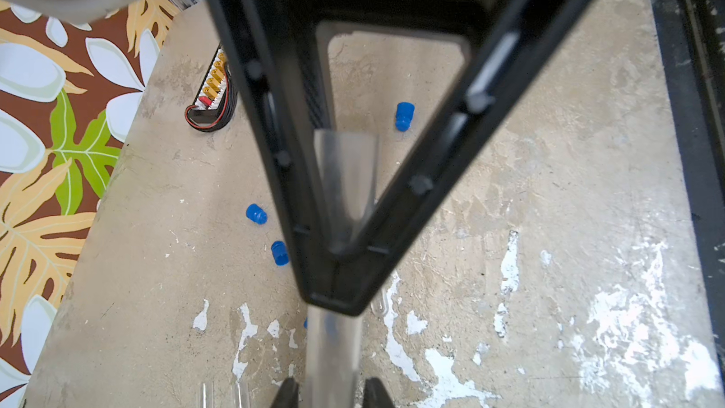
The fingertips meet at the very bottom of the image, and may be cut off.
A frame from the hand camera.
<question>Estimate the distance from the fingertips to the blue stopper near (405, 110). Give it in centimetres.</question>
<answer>24.2</answer>
